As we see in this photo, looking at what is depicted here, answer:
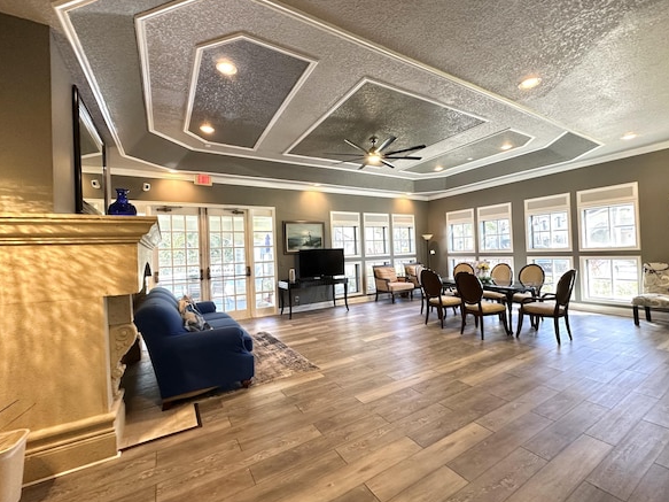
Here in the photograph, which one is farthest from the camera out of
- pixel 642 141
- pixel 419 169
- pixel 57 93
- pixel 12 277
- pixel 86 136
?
pixel 419 169

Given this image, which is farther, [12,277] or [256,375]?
[256,375]

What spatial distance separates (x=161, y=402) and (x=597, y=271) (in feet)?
23.9

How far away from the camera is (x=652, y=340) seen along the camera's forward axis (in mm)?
3820

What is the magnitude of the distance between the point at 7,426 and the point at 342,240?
6298mm

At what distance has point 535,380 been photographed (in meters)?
2.86

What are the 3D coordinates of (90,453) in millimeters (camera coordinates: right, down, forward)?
(-1578, 1307, 2007)

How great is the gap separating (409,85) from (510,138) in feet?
9.11

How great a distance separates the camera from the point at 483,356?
11.6ft

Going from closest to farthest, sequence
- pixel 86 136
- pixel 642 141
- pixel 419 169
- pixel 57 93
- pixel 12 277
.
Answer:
pixel 12 277 → pixel 57 93 → pixel 86 136 → pixel 642 141 → pixel 419 169

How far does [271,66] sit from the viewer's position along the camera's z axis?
2.74 metres

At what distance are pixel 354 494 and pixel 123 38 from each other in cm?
346

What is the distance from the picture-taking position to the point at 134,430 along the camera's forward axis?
237cm

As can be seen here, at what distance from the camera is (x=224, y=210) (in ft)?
20.4

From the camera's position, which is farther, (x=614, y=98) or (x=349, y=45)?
(x=614, y=98)

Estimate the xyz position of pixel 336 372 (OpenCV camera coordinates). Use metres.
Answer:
(0.03, 1.33, 3.28)

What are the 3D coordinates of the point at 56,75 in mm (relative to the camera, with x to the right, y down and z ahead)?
(-1987, -1262, 2205)

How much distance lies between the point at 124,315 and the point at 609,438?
11.5ft

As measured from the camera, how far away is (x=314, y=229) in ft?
23.4

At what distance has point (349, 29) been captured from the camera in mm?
2248

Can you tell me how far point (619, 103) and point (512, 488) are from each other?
4378 millimetres

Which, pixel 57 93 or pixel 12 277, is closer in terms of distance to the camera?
pixel 12 277

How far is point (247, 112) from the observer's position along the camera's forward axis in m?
3.71
